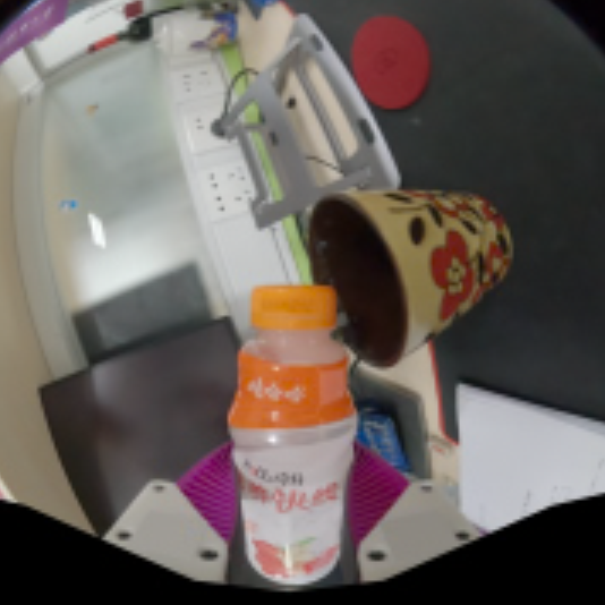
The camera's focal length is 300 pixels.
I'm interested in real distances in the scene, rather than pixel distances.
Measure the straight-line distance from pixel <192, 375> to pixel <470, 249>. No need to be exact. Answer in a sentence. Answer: Pixel <192, 375> and pixel <470, 249> are 13 inches apart.
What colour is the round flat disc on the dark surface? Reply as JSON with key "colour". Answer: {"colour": "red"}
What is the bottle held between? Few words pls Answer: the purple gripper fingers
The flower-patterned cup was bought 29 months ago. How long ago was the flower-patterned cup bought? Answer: It was bought 29 months ago.
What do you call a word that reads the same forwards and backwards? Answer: It's called a palindrome.
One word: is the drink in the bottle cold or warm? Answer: Unknown
